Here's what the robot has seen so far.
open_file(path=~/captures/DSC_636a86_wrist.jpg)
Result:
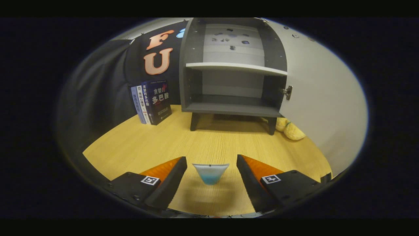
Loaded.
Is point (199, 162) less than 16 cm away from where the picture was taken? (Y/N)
N.
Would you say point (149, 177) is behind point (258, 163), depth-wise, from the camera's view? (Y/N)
N.
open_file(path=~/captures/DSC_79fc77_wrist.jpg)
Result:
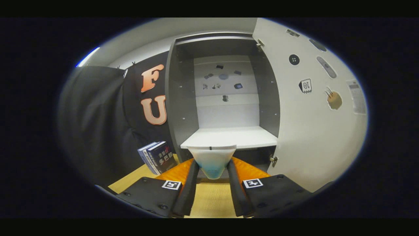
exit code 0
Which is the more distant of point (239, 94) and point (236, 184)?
Point (239, 94).
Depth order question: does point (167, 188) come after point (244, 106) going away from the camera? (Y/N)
N.
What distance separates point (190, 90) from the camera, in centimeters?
58.9 cm.
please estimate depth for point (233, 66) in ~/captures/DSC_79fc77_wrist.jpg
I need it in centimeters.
63.3 cm.
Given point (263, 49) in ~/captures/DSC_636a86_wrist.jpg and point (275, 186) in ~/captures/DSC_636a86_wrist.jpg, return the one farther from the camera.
Point (263, 49) in ~/captures/DSC_636a86_wrist.jpg.
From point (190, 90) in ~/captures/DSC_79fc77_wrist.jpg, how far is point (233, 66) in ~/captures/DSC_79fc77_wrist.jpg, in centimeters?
35.4 cm.
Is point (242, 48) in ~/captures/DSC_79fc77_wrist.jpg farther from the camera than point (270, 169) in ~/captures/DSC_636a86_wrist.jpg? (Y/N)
Y.
